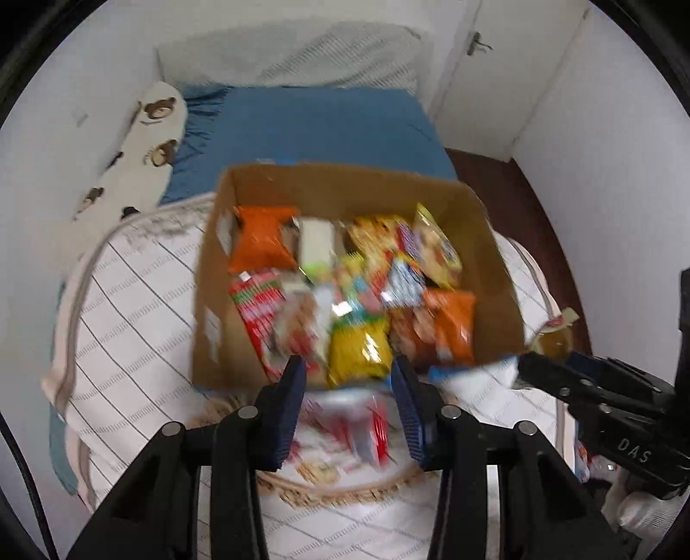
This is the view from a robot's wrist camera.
Any idea how far pixel [461, 92] is from pixel [549, 340]? (Unit: inches)
Answer: roughly 72.7 inches
Any idea how far pixel [434, 446] is from pixel [514, 322]? (Unit: inches)
Answer: roughly 10.1 inches
Any idea how far pixel [267, 291] is from pixel [386, 496]? (Unit: inches)
Answer: roughly 12.3 inches
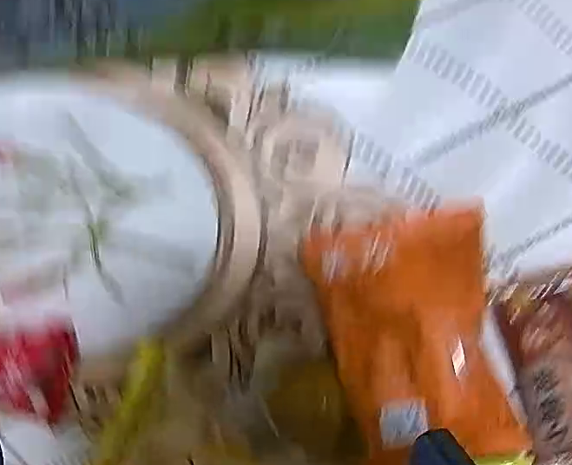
Any idea how far pixel [321, 370] is from pixel [530, 266]? (Unit: inches)
Answer: roughly 3.9 inches
Any idea how far pixel [5, 319] is from pixel [349, 265]? (Unit: inches)
Answer: roughly 6.2 inches
Any idea how far pixel [122, 338] is from pixel [48, 260]? (Unit: inches)
Answer: roughly 2.0 inches
